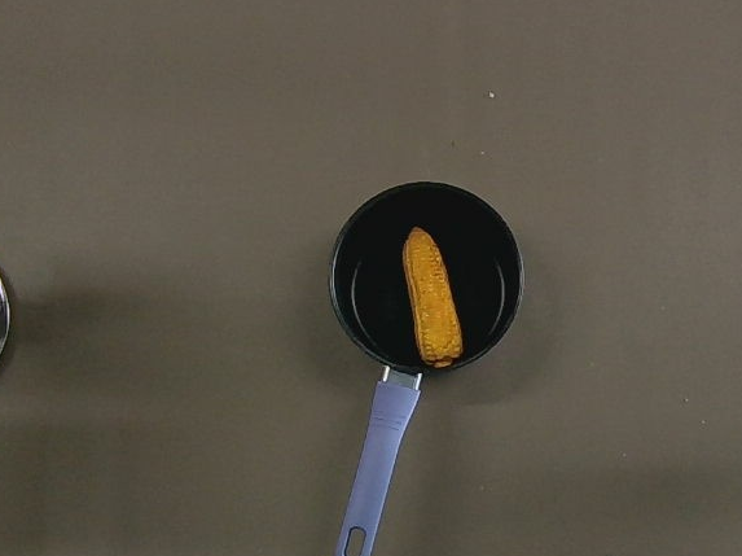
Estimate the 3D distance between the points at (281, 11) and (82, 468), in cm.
48.8
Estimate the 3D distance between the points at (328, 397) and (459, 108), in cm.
31.4
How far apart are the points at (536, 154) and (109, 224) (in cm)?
42.7
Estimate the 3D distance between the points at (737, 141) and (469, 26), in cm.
29.0
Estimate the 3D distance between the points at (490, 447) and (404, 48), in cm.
40.4
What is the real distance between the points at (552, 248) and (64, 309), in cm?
47.5
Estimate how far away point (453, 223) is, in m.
0.86
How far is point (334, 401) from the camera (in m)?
0.85
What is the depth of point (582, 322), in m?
0.85
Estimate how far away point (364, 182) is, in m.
0.88
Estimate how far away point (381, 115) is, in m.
0.88
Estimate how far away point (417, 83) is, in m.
0.88
